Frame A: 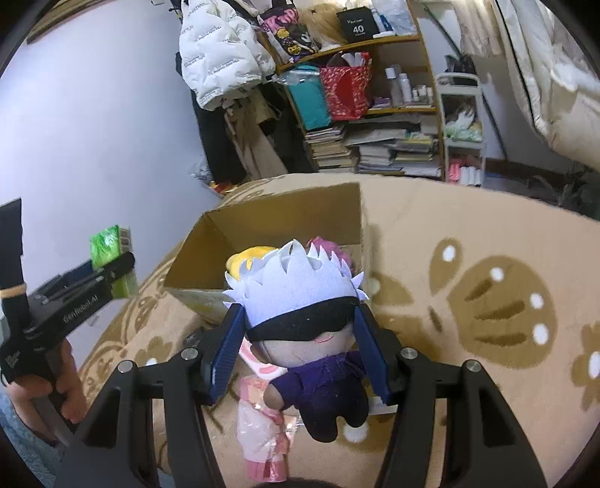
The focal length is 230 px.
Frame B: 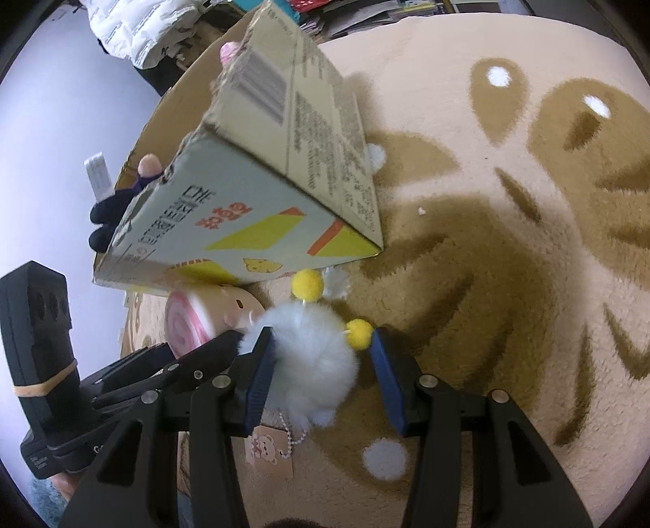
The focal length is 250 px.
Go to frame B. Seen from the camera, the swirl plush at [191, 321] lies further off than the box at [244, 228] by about 4 centimeters.
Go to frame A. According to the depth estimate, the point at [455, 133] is 70 centimeters from the camera.
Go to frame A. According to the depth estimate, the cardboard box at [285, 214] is 32 centimeters from the camera.
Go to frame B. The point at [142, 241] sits 9 centimeters from the camera.
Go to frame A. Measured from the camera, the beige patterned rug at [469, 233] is 28 centimeters away.
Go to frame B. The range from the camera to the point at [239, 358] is 9 centimeters.
